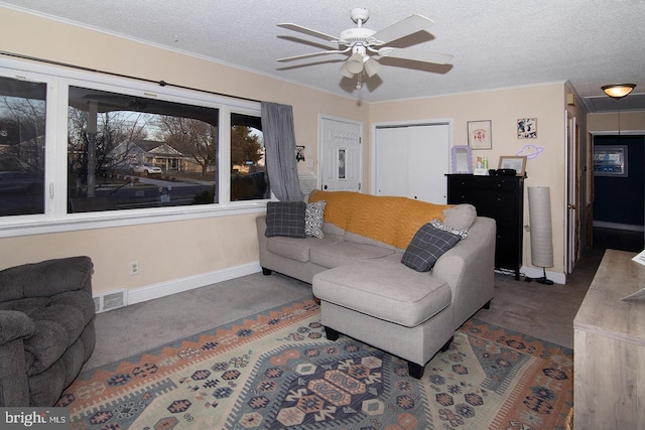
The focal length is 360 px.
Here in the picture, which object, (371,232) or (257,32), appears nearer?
(257,32)

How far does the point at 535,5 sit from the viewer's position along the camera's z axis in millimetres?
2486

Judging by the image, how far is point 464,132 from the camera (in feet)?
16.8

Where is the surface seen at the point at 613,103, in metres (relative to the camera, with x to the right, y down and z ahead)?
(4.57, -1.76, 5.73)

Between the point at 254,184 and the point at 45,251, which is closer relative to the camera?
the point at 45,251

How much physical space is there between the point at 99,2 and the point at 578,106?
241 inches

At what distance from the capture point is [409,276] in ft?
8.34

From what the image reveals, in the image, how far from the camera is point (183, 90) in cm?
371

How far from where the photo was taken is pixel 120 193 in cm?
342

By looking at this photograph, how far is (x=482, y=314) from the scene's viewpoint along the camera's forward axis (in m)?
3.26

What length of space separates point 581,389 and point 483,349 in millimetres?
1113

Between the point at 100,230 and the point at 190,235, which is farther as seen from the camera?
the point at 190,235

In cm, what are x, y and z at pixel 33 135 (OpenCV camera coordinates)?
(-229, -63, 290)

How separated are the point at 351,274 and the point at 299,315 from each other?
0.85m

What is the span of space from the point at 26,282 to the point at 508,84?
204 inches

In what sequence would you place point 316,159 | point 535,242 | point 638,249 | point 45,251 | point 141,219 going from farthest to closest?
point 638,249 > point 316,159 > point 535,242 > point 141,219 > point 45,251

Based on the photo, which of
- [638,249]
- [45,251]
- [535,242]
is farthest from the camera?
[638,249]

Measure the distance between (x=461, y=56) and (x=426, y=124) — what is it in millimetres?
1885

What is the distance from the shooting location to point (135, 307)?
337 centimetres

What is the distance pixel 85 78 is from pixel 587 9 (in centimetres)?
387

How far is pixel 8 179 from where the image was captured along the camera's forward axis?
9.20ft

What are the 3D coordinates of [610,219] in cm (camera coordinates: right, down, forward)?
(699, 10, 886)

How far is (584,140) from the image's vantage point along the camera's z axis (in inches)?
236
